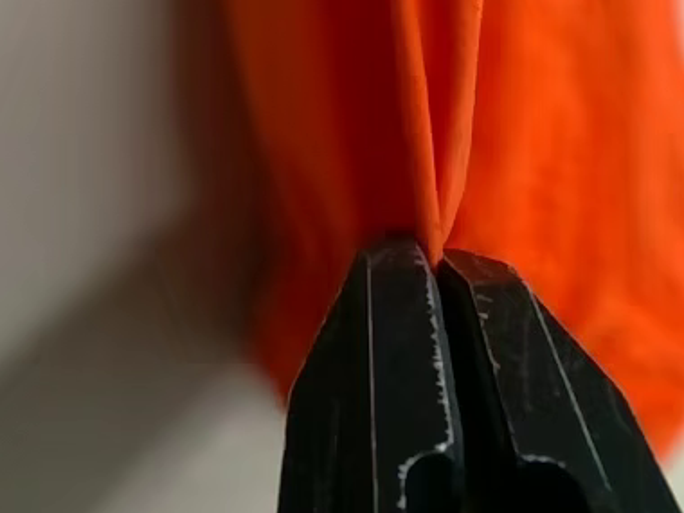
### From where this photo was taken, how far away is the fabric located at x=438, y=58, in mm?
The depth is 84 millimeters.

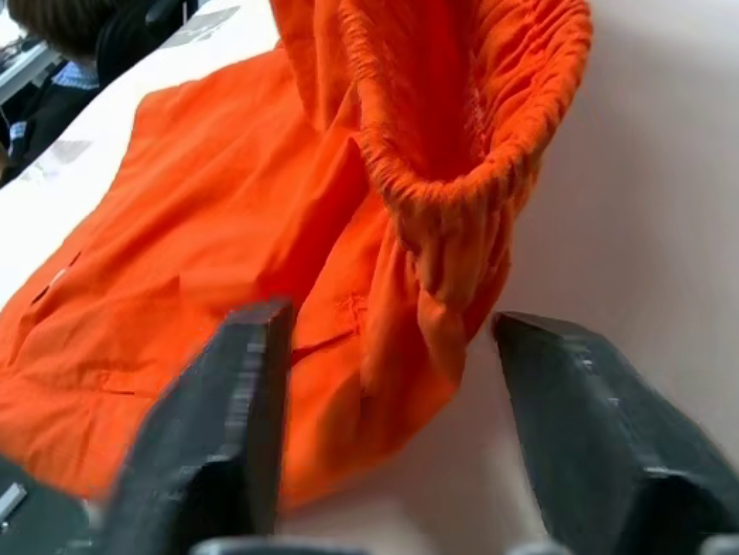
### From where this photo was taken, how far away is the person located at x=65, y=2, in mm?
The depth is 893 millimeters.

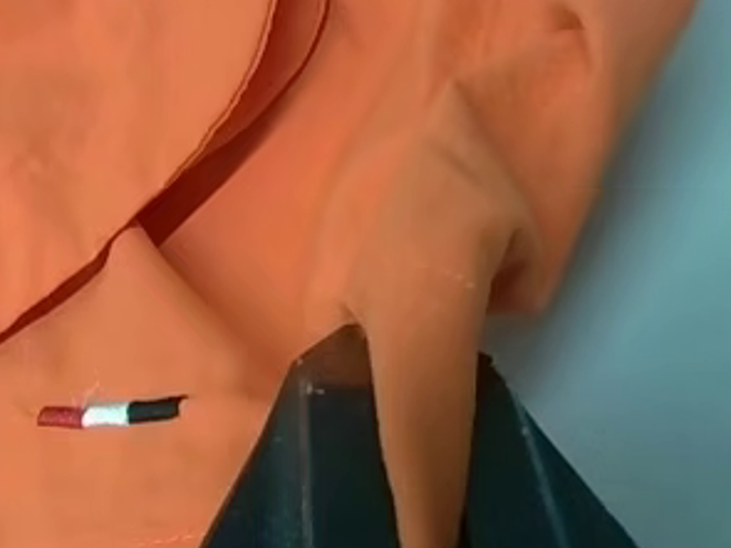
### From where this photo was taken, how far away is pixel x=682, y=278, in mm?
The depth is 129 millimeters.

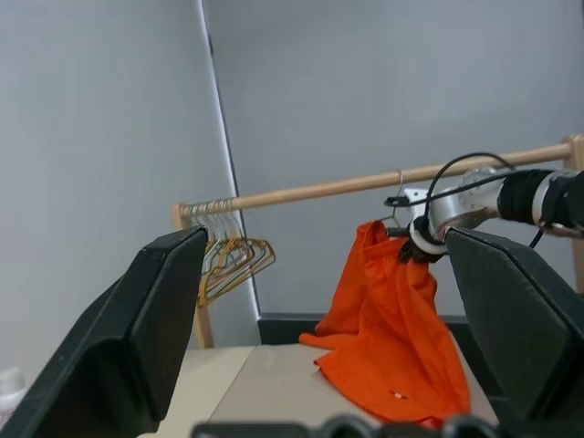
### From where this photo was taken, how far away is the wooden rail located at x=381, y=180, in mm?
The depth is 593 millimeters.

